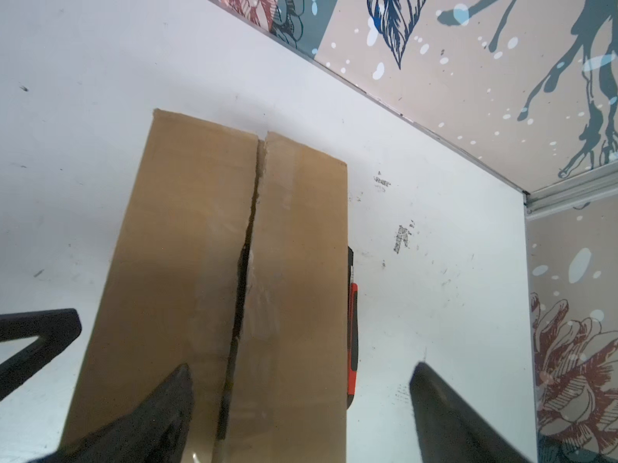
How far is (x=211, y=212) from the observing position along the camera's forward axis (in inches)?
5.90

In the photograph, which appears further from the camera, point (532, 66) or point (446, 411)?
point (532, 66)

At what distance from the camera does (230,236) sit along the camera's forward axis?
150 mm

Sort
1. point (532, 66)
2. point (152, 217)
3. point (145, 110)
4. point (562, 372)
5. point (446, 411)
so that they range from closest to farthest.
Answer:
point (446, 411)
point (152, 217)
point (145, 110)
point (532, 66)
point (562, 372)

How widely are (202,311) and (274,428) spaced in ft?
0.218

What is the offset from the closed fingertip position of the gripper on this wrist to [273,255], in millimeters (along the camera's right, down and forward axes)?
(-18, -36, 56)

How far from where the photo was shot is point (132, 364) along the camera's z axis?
0.394ft

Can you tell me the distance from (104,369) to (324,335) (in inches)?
4.26

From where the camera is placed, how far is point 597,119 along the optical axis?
43.5 cm

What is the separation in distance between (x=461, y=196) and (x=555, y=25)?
248 millimetres

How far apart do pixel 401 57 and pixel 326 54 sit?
12.8 centimetres

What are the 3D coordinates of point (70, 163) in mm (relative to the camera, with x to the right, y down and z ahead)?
(-256, -69, 271)

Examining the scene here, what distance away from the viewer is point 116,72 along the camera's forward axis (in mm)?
315

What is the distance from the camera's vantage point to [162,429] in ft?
0.243

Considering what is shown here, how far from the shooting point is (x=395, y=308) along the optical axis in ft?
1.224

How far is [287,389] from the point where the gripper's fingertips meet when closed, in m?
0.054

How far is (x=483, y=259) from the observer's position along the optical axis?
18.35 inches

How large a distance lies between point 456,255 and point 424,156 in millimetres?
176

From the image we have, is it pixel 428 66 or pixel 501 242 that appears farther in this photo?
pixel 501 242

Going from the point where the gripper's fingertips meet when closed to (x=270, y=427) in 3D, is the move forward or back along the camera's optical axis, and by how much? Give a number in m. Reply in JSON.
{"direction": "forward", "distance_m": 0.037}

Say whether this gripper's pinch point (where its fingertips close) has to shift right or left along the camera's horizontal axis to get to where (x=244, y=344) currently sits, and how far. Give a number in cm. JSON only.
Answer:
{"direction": "left", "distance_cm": 3.0}

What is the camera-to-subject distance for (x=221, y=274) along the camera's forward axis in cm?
14.4

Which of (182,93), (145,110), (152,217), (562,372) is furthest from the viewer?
(562,372)

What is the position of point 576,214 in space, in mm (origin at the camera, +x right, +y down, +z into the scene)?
(535, -33, 531)

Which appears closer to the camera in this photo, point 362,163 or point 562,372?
point 362,163

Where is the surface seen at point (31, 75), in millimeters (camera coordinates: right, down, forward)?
(-309, -163, 279)

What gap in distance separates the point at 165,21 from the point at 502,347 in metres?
0.688
